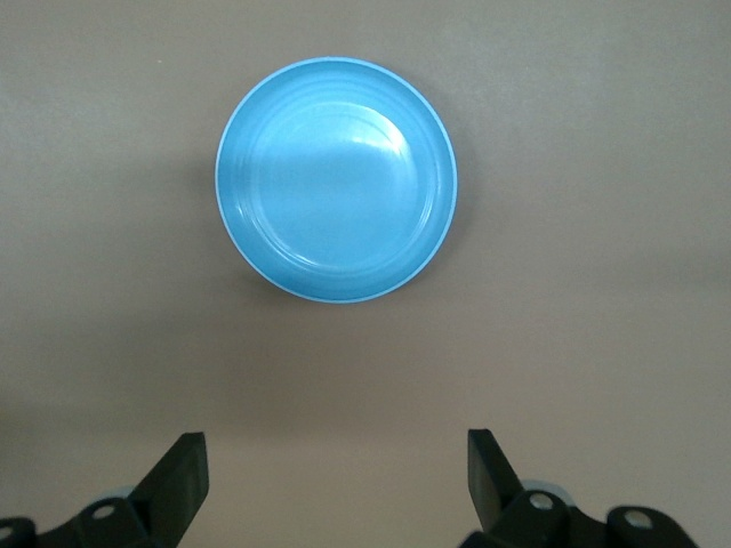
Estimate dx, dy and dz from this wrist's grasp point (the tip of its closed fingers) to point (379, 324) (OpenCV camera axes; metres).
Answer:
(0.022, -0.013, 0.256)

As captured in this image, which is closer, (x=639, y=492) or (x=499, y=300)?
(x=499, y=300)

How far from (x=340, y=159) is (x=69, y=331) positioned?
0.33m

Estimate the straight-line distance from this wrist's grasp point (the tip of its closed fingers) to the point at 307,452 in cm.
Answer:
33.8

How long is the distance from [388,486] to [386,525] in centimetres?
5.6

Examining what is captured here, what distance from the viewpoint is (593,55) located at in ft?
1.11

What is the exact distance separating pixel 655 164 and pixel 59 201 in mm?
520

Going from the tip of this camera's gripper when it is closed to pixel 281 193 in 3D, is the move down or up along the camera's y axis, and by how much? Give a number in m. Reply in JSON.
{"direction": "up", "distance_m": 0.131}

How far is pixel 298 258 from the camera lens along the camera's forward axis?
0.39 meters

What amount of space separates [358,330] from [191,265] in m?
0.17

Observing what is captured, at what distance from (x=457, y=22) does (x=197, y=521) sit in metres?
0.58

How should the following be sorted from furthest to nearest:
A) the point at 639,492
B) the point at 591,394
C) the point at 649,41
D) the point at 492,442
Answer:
1. the point at 639,492
2. the point at 591,394
3. the point at 649,41
4. the point at 492,442

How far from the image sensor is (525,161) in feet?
1.20

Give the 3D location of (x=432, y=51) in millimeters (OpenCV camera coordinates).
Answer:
(51, -176, 346)

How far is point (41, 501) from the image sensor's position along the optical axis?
1.694ft

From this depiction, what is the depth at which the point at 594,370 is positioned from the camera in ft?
1.38

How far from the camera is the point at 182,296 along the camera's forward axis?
0.42 m

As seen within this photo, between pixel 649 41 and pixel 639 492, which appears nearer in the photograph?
pixel 649 41

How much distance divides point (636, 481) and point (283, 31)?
21.54 inches

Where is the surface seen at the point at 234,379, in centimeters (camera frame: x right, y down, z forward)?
(-13.5, 10.6, 44.8)

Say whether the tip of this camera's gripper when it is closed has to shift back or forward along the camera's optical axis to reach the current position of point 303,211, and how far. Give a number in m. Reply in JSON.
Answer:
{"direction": "forward", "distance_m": 0.220}

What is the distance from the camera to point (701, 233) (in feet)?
1.23

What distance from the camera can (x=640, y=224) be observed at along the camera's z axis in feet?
1.23

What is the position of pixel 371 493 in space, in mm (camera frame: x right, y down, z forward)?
(4, 240, 483)

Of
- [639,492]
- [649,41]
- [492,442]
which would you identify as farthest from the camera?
[639,492]

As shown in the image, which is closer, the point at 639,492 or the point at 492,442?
the point at 492,442

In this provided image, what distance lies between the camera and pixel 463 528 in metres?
0.49
